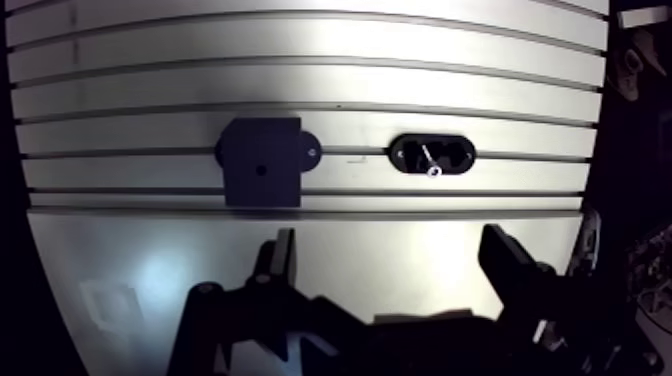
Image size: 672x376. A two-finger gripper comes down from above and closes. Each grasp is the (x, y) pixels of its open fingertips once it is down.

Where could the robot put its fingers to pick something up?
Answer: [[449, 181], [451, 130]]

